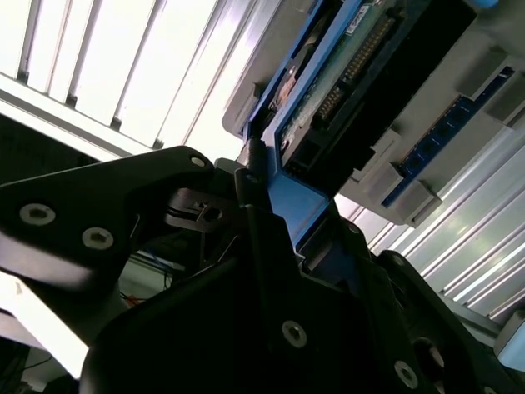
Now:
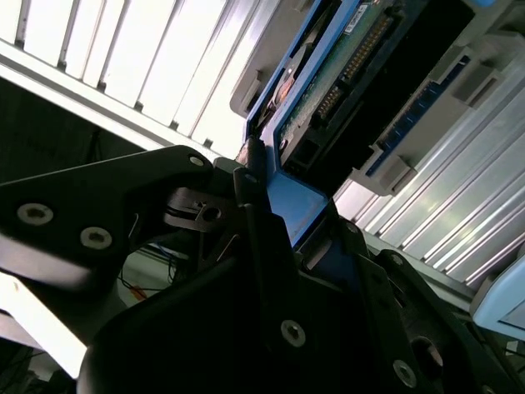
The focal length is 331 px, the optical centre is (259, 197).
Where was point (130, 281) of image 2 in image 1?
[125, 291]
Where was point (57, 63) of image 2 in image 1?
[18, 74]
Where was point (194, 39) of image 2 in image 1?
[179, 45]
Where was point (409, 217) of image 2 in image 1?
[429, 247]
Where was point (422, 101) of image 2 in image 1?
[451, 119]
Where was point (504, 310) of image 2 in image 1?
out of view
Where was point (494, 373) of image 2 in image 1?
on the gripper
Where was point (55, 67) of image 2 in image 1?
[15, 78]
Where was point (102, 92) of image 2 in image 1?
[73, 107]
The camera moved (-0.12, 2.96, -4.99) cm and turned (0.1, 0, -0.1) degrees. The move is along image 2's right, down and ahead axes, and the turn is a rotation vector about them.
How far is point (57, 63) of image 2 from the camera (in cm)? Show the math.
In image 1: (18, 74)
Lens distortion: small
With the camera's turn undone = (18, 74) rotated by (-0.1, 0, 0.1) degrees = (18, 74)
Parallax in x = 18 - 57 = -39 px
Pixels from centre = 18 - 259 = -241 px
Depth = (focal length · move right - pixels from centre · move ahead) / parallax = (331 · (-0.12) - (-241) · (-4.99)) / (-39) = (-39.72 - 1202.59) / (-39) = -1242.31 / (-39) = 31.9 cm
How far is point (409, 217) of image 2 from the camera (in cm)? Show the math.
In image 1: (429, 247)
Lens distortion: small
With the camera's turn undone = (429, 247) rotated by (-0.1, 0, 0.1) degrees = (429, 248)
Parallax in y = 248 - 217 = 31 px
Pixels from centre = 248 - 197 = 51 px
Depth = (focal length · move down - pixels from centre · move ahead) / parallax = (331 · 2.96 - 51 · (-4.99)) / 31 = (979.76 - (-254.49)) / 31 = 1234.25 / 31 = 39.8 cm
